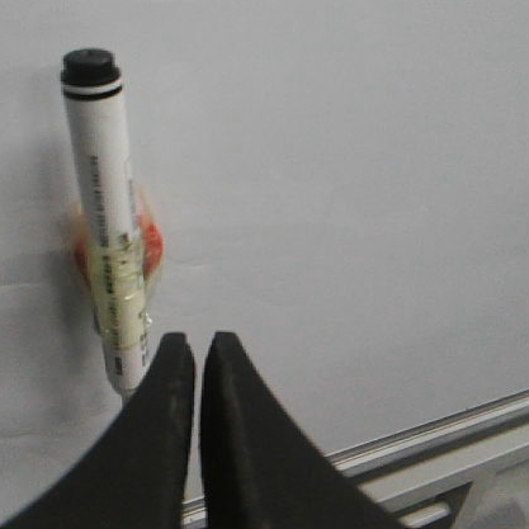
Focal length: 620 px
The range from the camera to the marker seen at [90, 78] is 156 mm.
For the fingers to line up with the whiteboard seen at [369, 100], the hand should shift 61 mm right.
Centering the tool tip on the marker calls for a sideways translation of 27 mm left.
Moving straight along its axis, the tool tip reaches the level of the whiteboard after 122 mm.
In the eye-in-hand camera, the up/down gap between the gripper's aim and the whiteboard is 27 mm up.
